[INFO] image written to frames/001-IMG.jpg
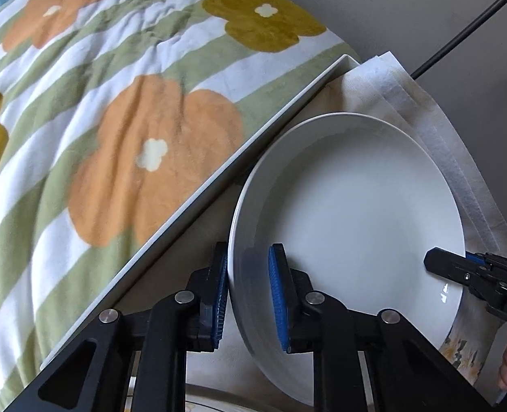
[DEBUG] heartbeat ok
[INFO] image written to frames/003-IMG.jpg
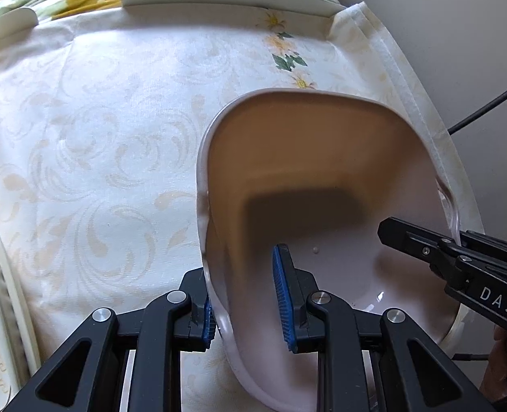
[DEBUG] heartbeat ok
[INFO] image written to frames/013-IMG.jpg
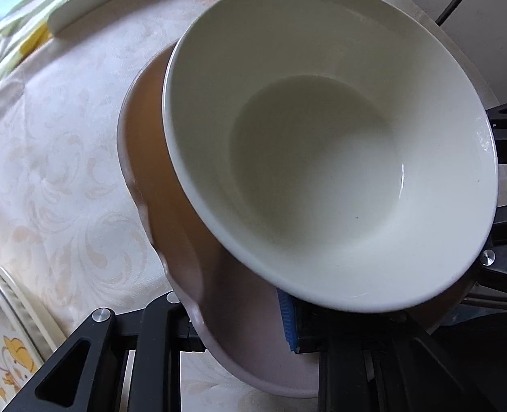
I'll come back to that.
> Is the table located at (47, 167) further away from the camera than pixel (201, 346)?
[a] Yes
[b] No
a
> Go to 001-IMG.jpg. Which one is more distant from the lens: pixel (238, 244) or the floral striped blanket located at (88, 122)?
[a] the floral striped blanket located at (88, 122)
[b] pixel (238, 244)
a
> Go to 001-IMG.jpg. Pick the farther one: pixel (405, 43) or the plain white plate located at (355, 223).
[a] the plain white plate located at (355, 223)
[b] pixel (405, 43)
b
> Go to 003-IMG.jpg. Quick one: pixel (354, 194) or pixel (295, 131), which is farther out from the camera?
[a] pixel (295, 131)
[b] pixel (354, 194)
b
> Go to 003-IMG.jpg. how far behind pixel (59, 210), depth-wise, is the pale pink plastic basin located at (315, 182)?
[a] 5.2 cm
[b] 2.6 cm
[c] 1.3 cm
a
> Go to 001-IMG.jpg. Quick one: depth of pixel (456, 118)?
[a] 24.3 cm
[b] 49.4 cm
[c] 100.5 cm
b
